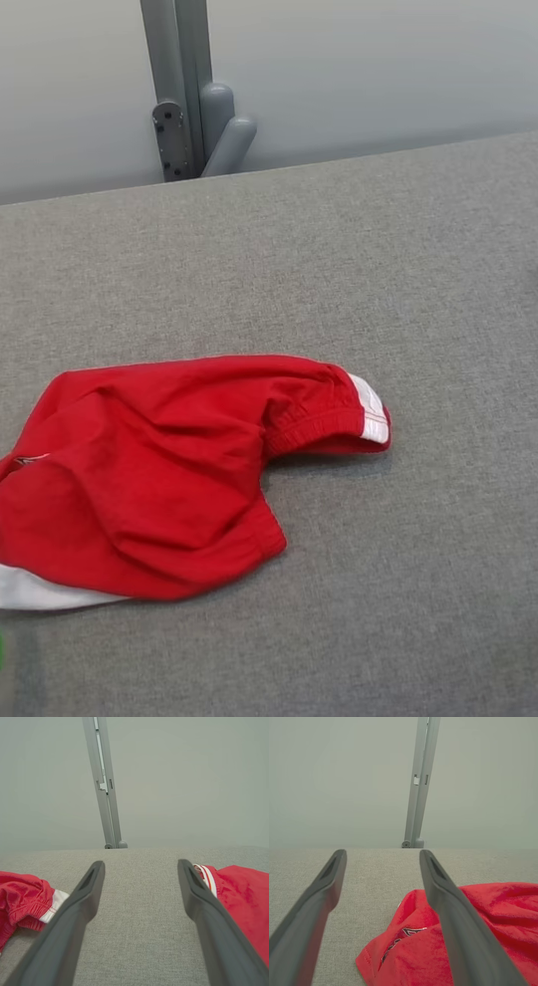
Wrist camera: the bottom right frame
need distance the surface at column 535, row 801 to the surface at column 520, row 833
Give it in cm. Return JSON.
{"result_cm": 14.6}
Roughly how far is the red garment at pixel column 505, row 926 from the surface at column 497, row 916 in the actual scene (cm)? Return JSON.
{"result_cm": 1.2}
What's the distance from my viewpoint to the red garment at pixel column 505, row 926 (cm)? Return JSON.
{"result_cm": 20.4}
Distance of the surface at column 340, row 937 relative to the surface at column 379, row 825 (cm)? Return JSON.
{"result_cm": 54.4}
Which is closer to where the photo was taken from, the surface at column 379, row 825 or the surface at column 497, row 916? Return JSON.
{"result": "surface at column 497, row 916"}
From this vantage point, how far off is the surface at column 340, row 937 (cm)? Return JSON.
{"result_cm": 22.4}
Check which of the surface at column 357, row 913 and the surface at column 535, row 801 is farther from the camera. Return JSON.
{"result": "surface at column 535, row 801"}
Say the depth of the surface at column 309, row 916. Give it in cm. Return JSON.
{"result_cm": 6.4}
